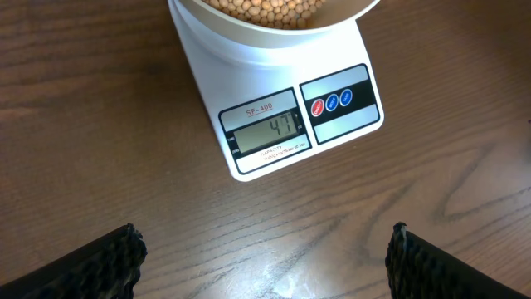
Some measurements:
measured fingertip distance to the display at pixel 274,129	0.141 m
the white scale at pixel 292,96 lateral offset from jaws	0.021 m to the right
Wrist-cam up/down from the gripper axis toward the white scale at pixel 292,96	up
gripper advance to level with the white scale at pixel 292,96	0.154 m
